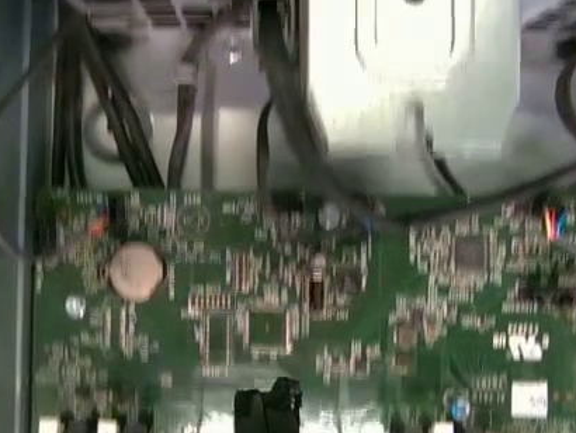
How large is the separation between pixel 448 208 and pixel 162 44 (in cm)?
12.7

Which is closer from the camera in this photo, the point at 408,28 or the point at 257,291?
the point at 408,28

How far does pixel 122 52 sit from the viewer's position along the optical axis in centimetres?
21.9

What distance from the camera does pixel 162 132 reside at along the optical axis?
22.1cm

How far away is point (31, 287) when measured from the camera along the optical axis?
203 millimetres

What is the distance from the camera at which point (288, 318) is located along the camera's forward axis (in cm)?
21.1

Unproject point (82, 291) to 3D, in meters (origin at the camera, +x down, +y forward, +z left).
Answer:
(0.028, 0.205, 0.078)

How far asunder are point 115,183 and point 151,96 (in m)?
0.038

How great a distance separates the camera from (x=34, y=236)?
19.6 centimetres

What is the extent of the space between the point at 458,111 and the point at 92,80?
0.475ft

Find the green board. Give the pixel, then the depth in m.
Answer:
(344, 302), 0.212 m

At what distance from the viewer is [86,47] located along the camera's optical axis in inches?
8.02

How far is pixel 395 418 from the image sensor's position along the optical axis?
8.45 inches

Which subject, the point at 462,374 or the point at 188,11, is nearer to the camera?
the point at 188,11

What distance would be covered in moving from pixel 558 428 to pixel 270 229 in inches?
5.06

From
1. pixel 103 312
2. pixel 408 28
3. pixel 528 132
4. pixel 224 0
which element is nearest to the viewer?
pixel 408 28

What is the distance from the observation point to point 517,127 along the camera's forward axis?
228 mm

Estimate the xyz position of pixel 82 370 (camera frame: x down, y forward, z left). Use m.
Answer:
(0.058, 0.206, 0.078)
